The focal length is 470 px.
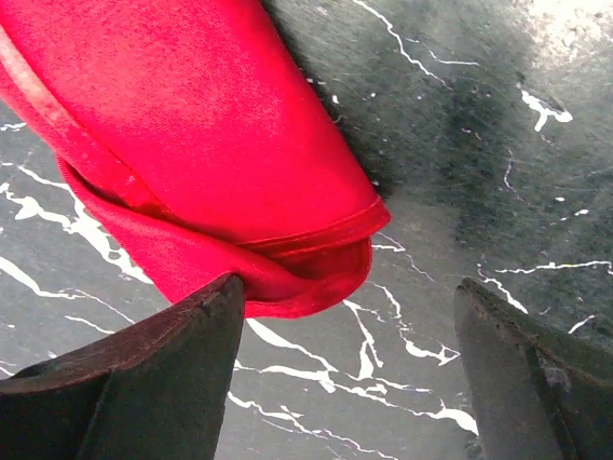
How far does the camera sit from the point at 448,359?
0.592 ft

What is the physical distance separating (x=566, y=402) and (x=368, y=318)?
0.11m

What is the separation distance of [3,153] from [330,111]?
0.400 feet

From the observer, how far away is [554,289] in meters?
0.15

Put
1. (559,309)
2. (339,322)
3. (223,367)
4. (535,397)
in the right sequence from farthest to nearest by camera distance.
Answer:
(339,322)
(559,309)
(223,367)
(535,397)

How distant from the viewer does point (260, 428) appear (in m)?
0.23

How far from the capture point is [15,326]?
228 mm

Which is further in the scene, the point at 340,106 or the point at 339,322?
the point at 339,322

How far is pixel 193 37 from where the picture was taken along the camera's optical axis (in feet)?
0.40

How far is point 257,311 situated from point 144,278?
0.193ft

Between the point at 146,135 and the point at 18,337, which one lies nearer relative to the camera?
the point at 146,135

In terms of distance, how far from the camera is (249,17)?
12.3 cm

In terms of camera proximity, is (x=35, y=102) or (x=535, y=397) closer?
(x=535, y=397)

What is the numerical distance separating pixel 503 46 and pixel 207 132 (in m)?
0.09

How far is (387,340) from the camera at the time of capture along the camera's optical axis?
18.3 cm

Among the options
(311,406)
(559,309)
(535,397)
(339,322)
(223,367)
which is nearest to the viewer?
(535,397)

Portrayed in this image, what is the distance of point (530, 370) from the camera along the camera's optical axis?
0.08 meters

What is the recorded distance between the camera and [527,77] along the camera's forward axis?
123 millimetres

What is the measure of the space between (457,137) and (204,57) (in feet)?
0.24

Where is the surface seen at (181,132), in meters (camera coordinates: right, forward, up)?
(-0.035, 0.135, 0.028)

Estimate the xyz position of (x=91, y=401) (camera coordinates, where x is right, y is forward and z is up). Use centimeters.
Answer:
(-2.9, 6.7, -2.3)

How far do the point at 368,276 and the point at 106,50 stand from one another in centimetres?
10.8

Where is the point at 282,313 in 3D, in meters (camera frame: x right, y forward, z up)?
(-0.008, 0.160, -0.028)
